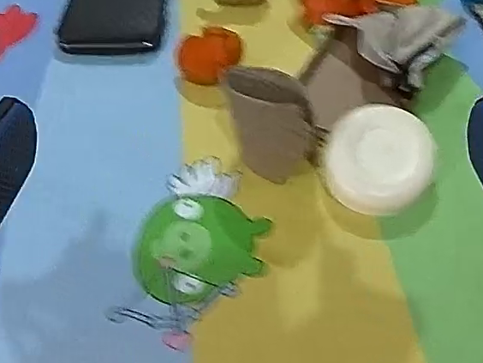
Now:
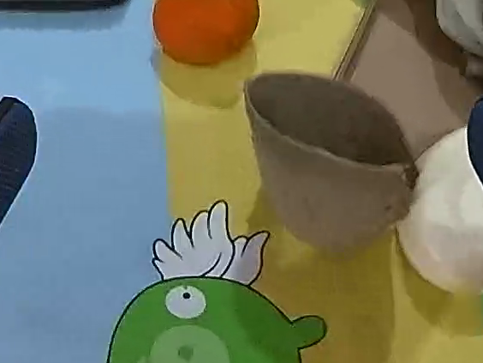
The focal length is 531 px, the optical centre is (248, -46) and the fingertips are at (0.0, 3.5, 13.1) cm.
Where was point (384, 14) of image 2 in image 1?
[330, 53]
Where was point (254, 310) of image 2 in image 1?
[229, 214]
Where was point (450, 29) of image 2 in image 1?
[366, 56]
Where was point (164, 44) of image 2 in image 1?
[183, 72]
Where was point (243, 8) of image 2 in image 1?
[231, 46]
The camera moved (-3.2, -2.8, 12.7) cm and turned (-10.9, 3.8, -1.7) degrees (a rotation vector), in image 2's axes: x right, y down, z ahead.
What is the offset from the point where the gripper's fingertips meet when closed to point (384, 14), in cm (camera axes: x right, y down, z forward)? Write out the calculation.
Match in image 1: (330, 53)
Lens distortion: small
Without the rotation = (330, 53) rotated by (10.9, -3.8, 1.7) degrees = (292, -48)
Shift in x = 292 - 384 = -92 px
Pixels from centre = 292 - 248 = 44 px
Depth = (focal length * move right - pixels from centre * move ahead) / shift = (531 * (-3.2) - 44 * 12.7) / (-92) = (-1699.2 - 558.8) / (-92) = -2258 / (-92) = 24.5 cm
Right of the camera ≈ 6.5 cm
Down from the camera ≈ 2.9 cm
Offset = (right, down, depth) - fingertips = (6.5, 2.9, 24.5) - (0.0, 3.5, 13.1) = (6.5, -0.6, 11.4) cm
Between the fingers? no
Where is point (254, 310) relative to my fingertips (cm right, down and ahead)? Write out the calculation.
Match in image 1: (229, 214)
Lens distortion: too large to triangulate
Depth by eye ≈ 13.7 cm
Right of the camera ≈ 0.2 cm
Down from the camera ≈ 11.0 cm
Offset = (right, down, depth) - fingertips = (0.2, 11.0, 13.7) - (0.0, 3.5, 13.1) = (0.2, 7.5, 0.6) cm
Between the fingers? no
